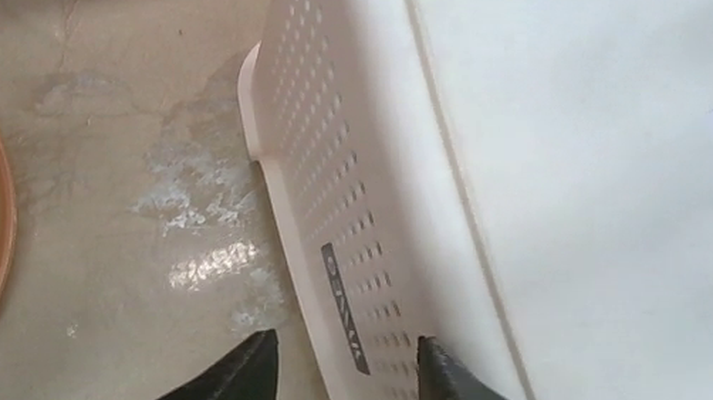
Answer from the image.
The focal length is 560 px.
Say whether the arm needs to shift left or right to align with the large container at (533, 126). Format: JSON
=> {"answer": "right"}
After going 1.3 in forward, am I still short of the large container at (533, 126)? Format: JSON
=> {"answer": true}
